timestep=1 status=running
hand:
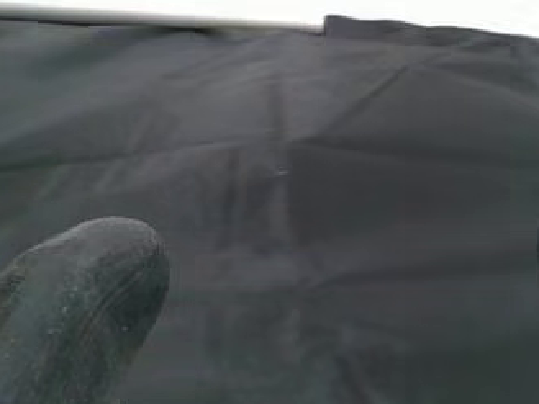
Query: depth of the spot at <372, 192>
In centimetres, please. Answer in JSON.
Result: {"value_cm": 28.4}
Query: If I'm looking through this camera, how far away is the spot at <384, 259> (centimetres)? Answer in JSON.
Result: {"value_cm": 23.7}
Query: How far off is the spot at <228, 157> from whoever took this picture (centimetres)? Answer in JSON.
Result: {"value_cm": 30.5}
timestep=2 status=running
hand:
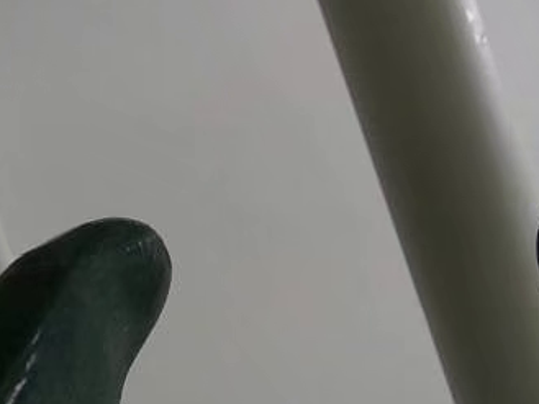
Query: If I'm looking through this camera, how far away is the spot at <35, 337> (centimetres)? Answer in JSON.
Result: {"value_cm": 6.6}
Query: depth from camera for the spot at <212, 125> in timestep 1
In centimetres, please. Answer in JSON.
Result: {"value_cm": 34.2}
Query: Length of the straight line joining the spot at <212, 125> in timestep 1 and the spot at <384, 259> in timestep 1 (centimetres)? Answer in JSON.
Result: {"value_cm": 14.0}
